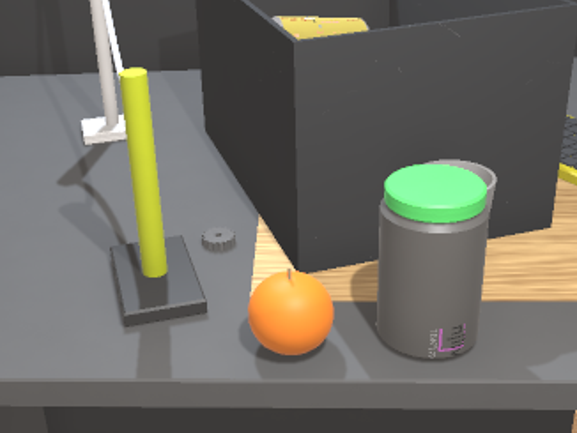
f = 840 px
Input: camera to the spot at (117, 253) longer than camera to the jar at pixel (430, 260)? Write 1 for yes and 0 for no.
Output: 1
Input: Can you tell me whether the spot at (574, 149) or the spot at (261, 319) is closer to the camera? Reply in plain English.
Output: The spot at (261, 319).
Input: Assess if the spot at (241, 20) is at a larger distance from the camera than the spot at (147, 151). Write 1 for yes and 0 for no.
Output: 1
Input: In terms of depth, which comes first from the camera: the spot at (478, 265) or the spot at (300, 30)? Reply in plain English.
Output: I'd say the spot at (478, 265).
